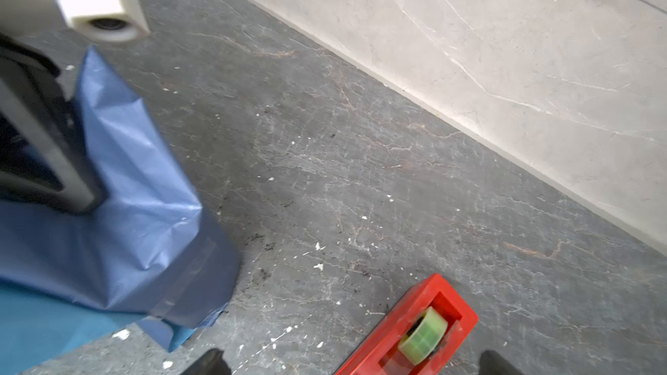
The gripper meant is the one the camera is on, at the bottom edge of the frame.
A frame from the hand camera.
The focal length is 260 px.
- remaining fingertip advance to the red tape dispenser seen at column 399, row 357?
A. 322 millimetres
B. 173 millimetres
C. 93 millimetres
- C
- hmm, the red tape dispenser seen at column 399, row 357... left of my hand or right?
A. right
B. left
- A
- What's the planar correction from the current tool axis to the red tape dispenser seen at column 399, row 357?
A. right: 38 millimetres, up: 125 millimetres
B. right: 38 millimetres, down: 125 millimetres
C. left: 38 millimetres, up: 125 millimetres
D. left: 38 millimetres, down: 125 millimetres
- B
